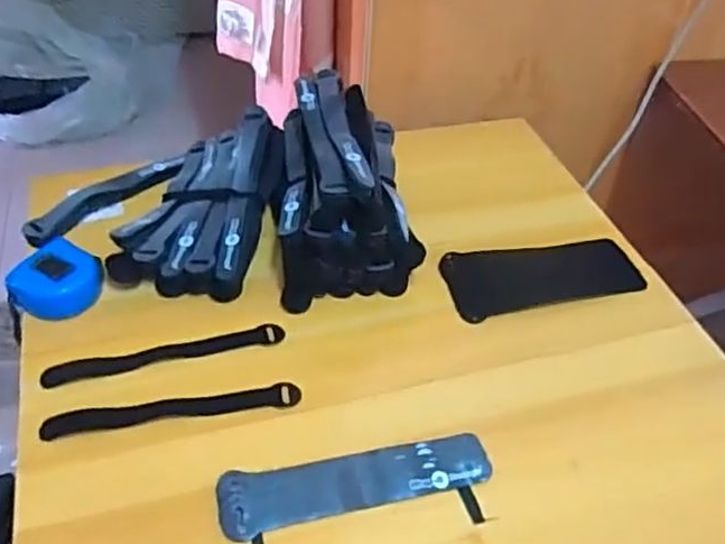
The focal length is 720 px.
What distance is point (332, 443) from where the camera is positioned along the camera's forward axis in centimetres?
56.1

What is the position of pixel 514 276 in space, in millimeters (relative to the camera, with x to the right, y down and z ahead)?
(151, 5, 704)

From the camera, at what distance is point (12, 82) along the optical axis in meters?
1.680

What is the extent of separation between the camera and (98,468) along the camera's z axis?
0.535 meters

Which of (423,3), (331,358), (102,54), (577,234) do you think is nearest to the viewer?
(331,358)

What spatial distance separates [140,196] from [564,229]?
1.481 feet

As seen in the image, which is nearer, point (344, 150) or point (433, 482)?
point (433, 482)

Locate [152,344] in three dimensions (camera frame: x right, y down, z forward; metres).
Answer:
(-0.182, 0.064, 0.635)

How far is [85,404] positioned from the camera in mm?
584

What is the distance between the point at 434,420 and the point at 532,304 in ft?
0.568

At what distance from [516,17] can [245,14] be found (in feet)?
1.297

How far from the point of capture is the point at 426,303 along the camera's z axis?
2.225ft

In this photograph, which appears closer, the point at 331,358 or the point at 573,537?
the point at 573,537

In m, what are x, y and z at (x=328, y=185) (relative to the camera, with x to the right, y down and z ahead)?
(-0.028, -0.073, 0.613)

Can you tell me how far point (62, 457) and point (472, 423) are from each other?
0.312 metres

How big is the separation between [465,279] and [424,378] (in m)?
0.122

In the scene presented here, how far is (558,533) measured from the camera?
514 millimetres

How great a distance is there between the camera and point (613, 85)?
1028 mm

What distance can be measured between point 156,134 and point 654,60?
114.2 cm

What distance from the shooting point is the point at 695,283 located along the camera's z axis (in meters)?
1.243

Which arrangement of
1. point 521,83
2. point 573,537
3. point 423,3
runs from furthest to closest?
1. point 521,83
2. point 423,3
3. point 573,537

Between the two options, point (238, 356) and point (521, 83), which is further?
point (521, 83)

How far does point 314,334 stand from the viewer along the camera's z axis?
0.645 metres
